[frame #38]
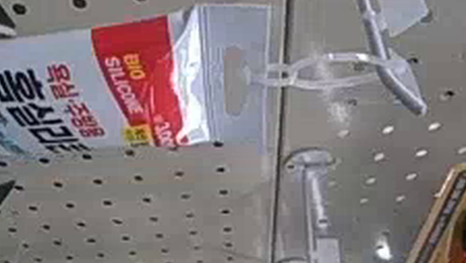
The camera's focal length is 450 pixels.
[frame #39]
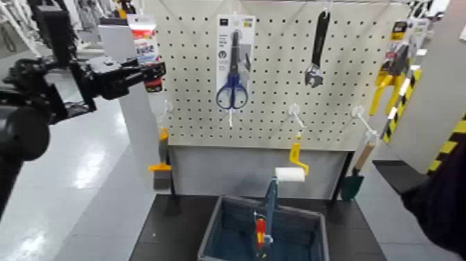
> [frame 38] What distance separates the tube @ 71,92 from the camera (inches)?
4.5 inches
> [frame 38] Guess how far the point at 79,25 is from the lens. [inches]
8.4 inches
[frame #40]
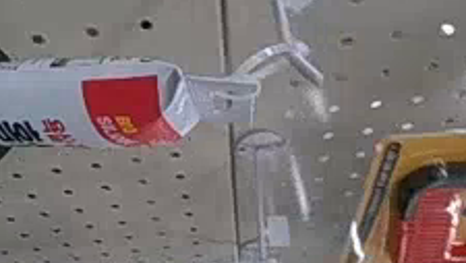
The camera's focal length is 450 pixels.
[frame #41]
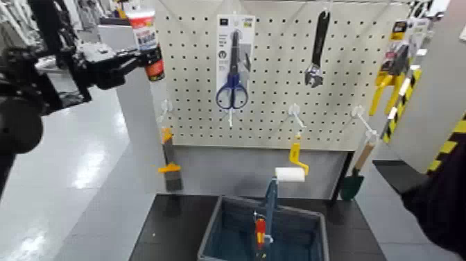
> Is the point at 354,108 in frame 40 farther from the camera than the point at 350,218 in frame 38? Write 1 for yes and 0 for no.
0
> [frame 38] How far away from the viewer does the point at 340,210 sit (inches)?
14.8 inches
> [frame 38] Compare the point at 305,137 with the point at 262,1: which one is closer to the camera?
the point at 262,1
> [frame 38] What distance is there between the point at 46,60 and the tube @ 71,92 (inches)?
0.4 inches
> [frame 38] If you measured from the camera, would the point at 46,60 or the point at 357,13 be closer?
the point at 46,60
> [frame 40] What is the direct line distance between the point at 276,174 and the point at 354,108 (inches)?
3.4 inches
